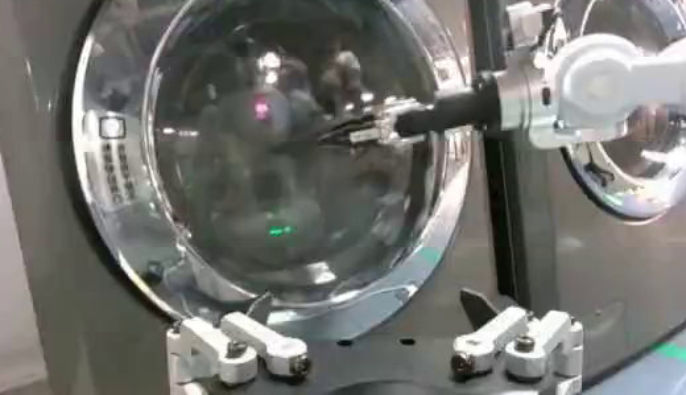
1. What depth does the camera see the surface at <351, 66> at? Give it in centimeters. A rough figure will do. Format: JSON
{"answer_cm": 61}
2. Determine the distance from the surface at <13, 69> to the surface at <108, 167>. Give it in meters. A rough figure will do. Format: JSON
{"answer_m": 0.15}
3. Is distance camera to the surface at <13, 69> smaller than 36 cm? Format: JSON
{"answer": false}
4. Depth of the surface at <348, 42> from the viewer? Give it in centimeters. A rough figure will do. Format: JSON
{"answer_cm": 61}
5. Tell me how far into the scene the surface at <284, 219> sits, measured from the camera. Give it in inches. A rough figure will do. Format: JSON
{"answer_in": 23}
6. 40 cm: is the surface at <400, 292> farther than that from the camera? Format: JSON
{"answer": true}
